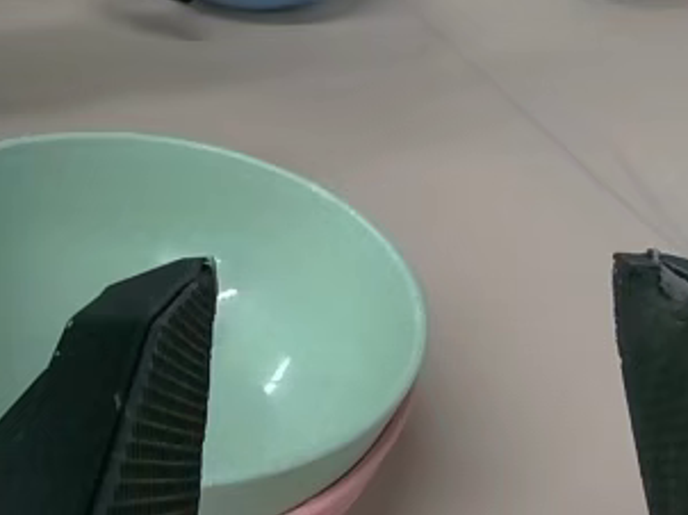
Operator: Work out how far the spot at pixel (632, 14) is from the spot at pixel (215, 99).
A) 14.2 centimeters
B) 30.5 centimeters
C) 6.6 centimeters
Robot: B)
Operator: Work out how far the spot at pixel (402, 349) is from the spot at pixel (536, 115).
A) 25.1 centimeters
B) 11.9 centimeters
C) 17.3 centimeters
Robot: A)
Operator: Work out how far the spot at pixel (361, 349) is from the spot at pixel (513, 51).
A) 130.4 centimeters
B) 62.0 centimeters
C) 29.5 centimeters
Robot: C)
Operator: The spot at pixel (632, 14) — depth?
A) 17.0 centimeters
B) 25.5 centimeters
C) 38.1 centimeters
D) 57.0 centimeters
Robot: D)
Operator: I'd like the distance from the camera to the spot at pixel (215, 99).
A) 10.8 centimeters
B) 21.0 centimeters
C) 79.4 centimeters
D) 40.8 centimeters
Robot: D)
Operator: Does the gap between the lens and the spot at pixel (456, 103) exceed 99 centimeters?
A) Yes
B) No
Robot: B)
